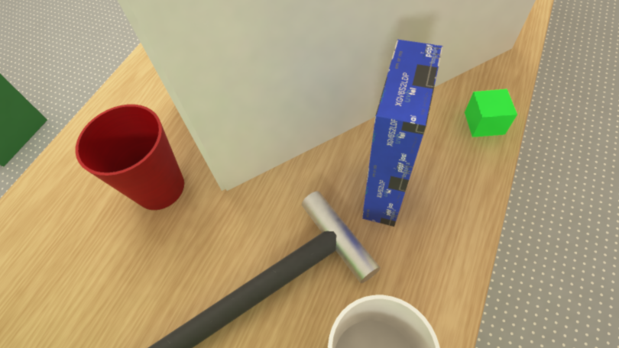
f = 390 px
Depth ordering question: the mug at <376, 340> in front of the spot at <220, 183> relative to the camera? Reply YES or NO.
YES.
Say the depth of the spot at <451, 133>. (in cm) Use a full sentence.
Measured from the camera, the spot at <451, 133> is 50.6 cm away.
what is distance of the cube at <490, 113> to the camera
(in cm) Use a full sentence.
The cube at <490, 113> has a depth from the camera of 46.7 cm.
Give me the depth of the box at <400, 127>. (in cm) Use a full sentence.
Measured from the camera, the box at <400, 127> is 29.5 cm away.
which one is more distant the hammer at <263, 286> or the spot at <345, 97>
Use a full sentence.
Measured from the camera, the farther of the hammer at <263, 286> and the spot at <345, 97> is the spot at <345, 97>.
